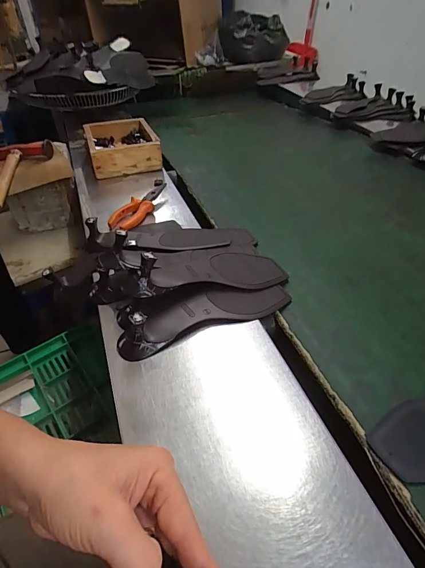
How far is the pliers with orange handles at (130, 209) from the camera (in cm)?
65.4
